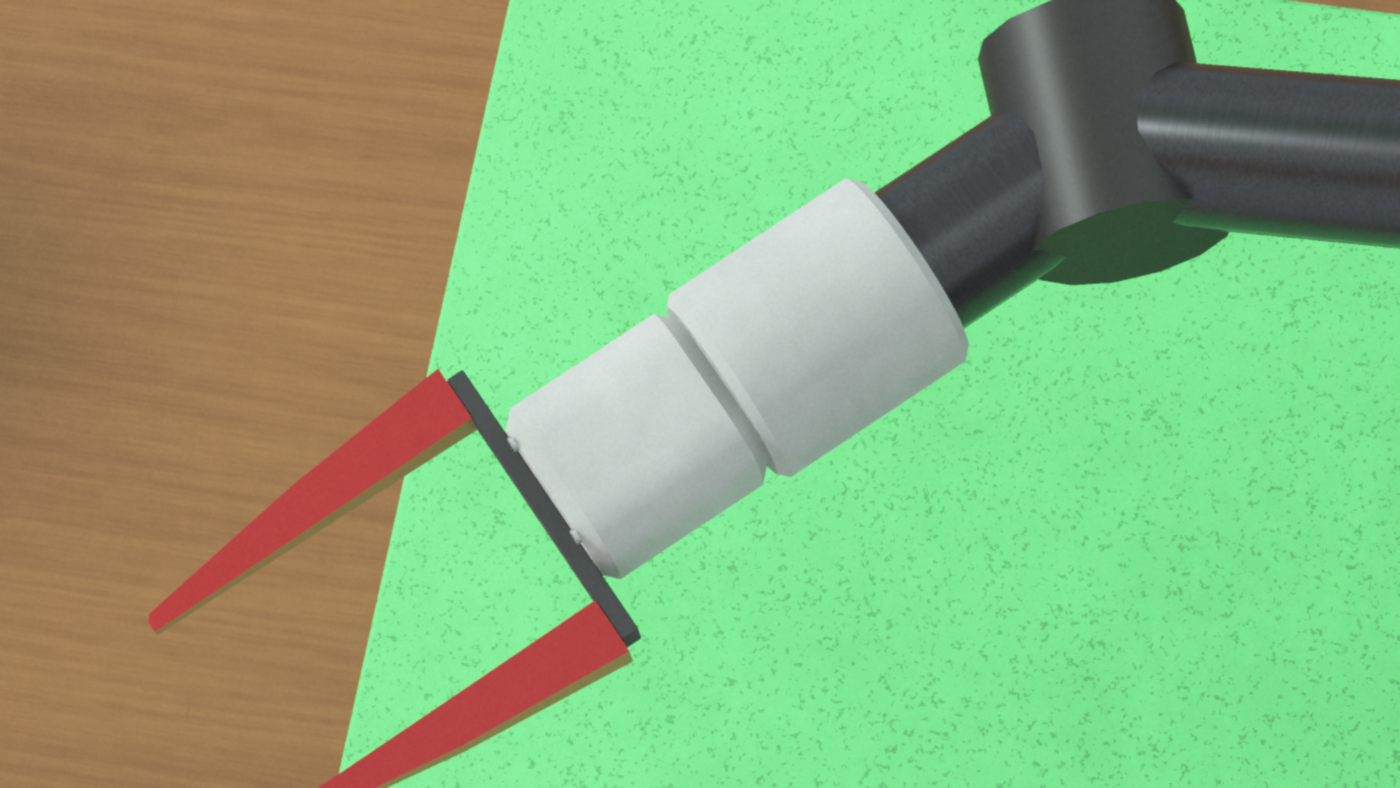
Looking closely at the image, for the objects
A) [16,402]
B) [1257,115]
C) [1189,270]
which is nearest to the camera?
[1257,115]

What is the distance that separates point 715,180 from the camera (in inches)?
77.53

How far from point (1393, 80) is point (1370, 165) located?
3.3 cm

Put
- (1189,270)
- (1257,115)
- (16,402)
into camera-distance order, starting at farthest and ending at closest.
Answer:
(16,402) > (1189,270) > (1257,115)

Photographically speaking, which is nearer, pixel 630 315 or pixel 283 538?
pixel 283 538

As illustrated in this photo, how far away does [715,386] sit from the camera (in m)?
1.613

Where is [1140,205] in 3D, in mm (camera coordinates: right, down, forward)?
(130, -55, 1609)

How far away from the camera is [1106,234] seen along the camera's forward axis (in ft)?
5.335

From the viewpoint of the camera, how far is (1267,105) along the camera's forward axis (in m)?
1.598

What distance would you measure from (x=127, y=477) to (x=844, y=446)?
3.540 ft

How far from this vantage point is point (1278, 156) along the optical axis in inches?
62.69

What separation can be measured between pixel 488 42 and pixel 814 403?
1403 mm

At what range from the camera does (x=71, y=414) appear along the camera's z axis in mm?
2964

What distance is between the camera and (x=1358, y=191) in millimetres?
1581

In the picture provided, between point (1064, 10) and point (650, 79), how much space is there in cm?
37.8

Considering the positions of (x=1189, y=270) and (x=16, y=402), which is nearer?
(x=1189, y=270)

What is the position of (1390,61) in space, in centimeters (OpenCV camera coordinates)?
(24.5, -11.8, 194.2)

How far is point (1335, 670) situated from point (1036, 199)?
1.051 ft

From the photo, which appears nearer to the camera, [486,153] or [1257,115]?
[1257,115]

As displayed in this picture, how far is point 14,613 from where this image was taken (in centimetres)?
293.4

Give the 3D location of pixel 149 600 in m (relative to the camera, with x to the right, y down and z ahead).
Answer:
(-0.294, 0.110, 2.924)

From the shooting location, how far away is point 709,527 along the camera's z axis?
192.9 centimetres

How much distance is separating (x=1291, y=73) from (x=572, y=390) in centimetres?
23.2
